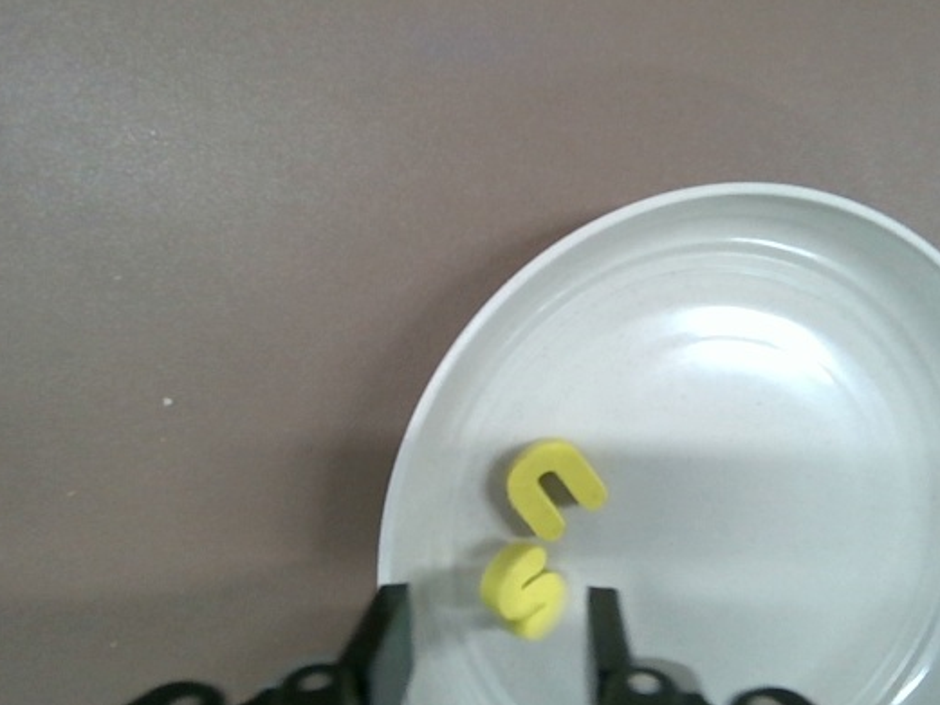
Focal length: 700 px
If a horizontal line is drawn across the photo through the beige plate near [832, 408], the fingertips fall below it.
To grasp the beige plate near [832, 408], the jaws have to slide right.
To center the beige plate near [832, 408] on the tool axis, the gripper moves 99 millimetres right and 43 millimetres up.
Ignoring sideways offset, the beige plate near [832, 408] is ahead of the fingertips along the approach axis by 54 millimetres.
